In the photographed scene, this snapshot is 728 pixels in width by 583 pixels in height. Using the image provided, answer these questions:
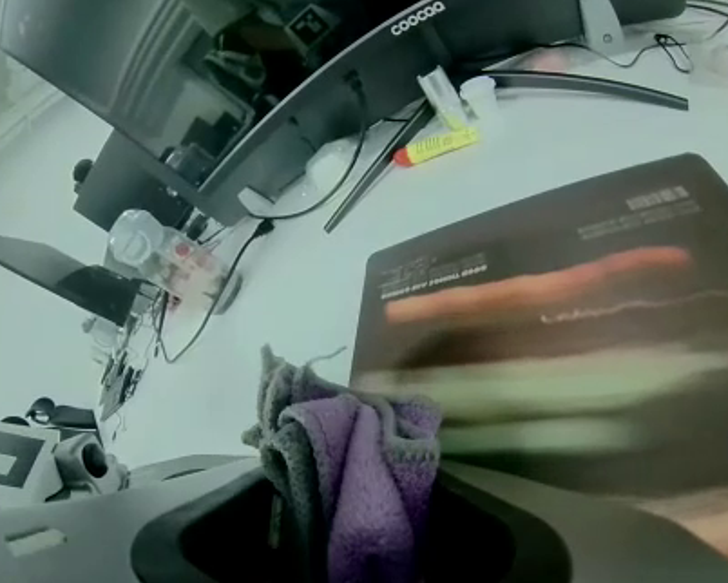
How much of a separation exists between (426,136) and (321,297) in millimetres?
193

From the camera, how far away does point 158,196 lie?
78.4 centimetres

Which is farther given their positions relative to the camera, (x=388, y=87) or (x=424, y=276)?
(x=388, y=87)

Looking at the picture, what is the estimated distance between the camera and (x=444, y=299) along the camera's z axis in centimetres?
15.5

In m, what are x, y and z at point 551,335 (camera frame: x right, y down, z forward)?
(0.084, 0.018, 0.109)

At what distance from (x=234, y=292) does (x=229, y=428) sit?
20.1 centimetres

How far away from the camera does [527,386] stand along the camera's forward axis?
0.104 m

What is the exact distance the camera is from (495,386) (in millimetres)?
113

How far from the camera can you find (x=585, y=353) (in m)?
0.096

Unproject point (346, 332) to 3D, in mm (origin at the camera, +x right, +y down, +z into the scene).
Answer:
(-12, 29, 192)

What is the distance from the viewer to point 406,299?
0.173m

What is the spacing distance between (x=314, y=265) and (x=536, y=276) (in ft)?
0.654

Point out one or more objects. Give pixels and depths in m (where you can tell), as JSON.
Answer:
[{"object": "monitor", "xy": [495, 8]}, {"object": "bunched-up cloth", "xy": [363, 475], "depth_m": 0.064}]

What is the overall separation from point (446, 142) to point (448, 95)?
0.148ft

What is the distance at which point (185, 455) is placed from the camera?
244 mm

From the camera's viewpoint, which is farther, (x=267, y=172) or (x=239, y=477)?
(x=267, y=172)

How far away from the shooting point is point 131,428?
42.9cm

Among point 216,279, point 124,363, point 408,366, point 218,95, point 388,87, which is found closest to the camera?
point 408,366
